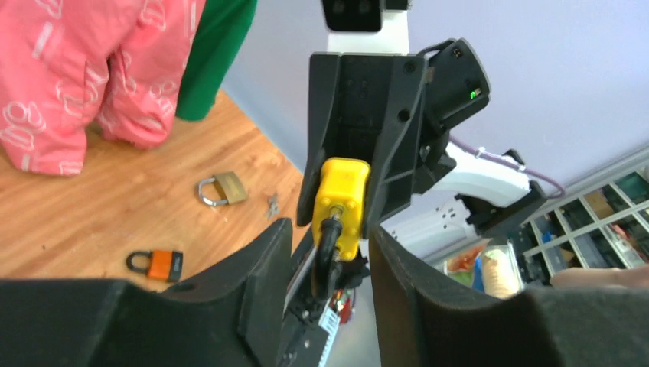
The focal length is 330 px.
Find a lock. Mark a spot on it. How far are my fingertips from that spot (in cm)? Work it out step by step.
Where the fingertips would meet: pixel (328, 228), depth ≈ 14.9 cm
Lock: pixel (163, 269), depth ≈ 46.8 cm
Ahead = object depth - fingertip depth = 46.8 - 14.9 = 31.9 cm
Right of the fingertips ≈ -23.7 cm
Down from the fingertips ≈ 9.9 cm
Total distance = sqrt(ahead^2 + right^2 + down^2) = sqrt(31.9^2 + (-23.7)^2 + 9.9^2) = 41.0 cm
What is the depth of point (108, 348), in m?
0.034
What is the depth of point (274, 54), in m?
0.808
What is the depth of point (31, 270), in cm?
38.1
